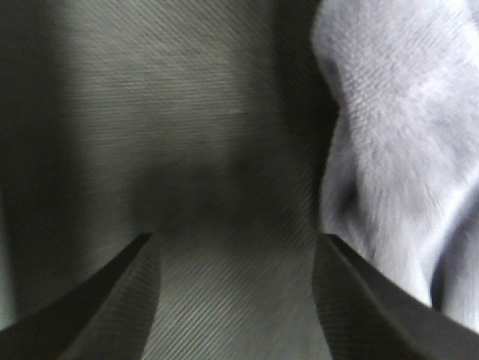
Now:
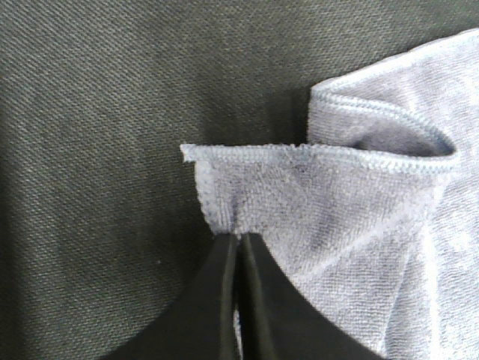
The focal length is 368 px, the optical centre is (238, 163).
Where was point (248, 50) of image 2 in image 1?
out of view
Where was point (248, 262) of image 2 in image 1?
on the gripper
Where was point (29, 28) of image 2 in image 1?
out of view
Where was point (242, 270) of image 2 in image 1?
on the gripper
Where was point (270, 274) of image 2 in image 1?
on the gripper
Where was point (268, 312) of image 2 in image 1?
on the gripper
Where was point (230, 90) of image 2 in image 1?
out of view
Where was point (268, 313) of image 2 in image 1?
on the gripper
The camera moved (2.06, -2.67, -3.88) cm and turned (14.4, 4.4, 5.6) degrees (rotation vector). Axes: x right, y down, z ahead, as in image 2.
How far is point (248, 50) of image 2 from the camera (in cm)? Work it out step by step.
Same point in image 1: out of view, so can't triangulate
Depth by eye ≈ 16.3 cm
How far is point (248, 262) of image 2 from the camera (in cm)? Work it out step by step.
Same point in image 1: it moves with the camera, so can't triangulate
Depth by eye ≈ 9.6 cm
